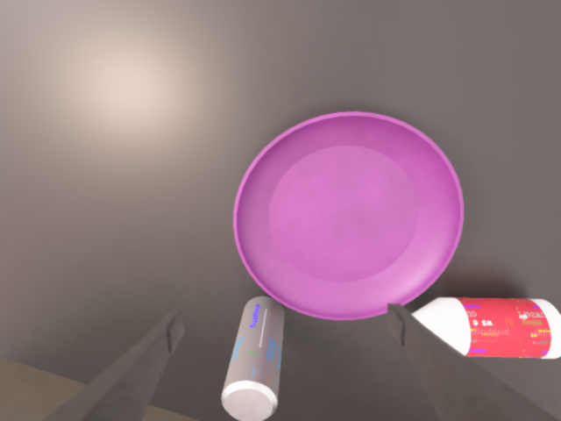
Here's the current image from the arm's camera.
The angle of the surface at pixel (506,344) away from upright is 83 deg.
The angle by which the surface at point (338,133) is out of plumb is 61 deg.
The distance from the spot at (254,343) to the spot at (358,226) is 170 mm.
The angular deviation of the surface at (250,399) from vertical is 90 deg.
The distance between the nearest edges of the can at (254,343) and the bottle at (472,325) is 136 mm.
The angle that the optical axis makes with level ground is 68 deg.
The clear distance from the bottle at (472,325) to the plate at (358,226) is 8 mm.
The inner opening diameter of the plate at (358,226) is 232 mm.
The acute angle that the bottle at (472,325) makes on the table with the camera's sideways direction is 2 deg.
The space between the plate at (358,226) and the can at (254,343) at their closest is 17 mm.
